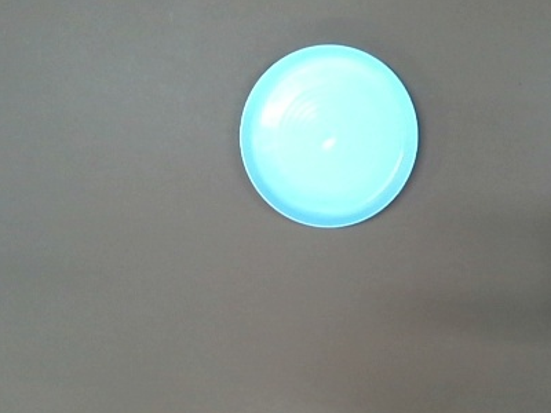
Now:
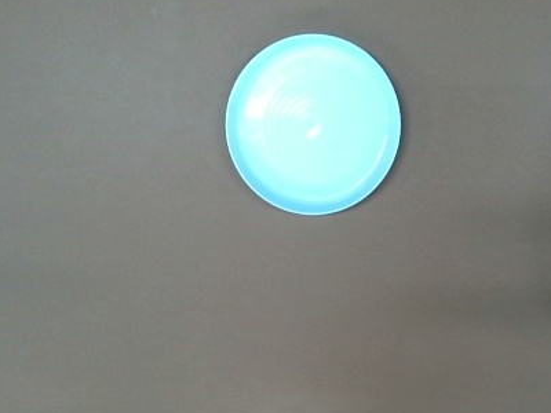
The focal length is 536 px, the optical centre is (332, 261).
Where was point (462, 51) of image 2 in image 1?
[481, 67]
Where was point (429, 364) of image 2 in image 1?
[437, 380]
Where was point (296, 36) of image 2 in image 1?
[315, 46]
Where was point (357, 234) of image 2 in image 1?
[369, 248]
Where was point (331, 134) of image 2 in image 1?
[346, 146]
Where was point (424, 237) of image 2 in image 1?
[437, 252]
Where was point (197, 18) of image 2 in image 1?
[214, 24]
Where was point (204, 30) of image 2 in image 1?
[221, 37]
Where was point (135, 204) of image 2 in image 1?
[145, 210]
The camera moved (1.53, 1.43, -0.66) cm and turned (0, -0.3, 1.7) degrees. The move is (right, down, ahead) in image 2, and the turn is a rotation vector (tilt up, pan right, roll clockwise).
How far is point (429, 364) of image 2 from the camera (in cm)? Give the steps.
In image 1: (437, 380)
Lens distortion: small
Corrected for the turn = (437, 380) rotated by (0, 0.3, -1.7) degrees = (443, 377)
Parallax in x = 443 − 429 = 14 px
Pixels from centre = 443 − 332 = 111 px
Depth = (focal length × move right − pixels from centre × move ahead) ÷ parallax = (536 × 1.53 − 111 × (-0.66)) ÷ 14 = (820.08 − (-73.26)) ÷ 14 = 893.34 ÷ 14 = 63.8 cm
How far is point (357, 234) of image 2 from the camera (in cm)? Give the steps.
In image 1: (369, 248)
Lens distortion: small
Corrected for the turn = (369, 248) rotated by (0, 0.3, -1.7) degrees = (371, 247)
Parallax in x = 371 − 357 = 14 px
Pixels from centre = 371 − 332 = 39 px
Depth = (focal length × move right − pixels from centre × move ahead) ÷ parallax = (536 × 1.53 − 39 × (-0.66)) ÷ 14 = (820.08 − (-25.74)) ÷ 14 = 845.82 ÷ 14 = 60.4 cm
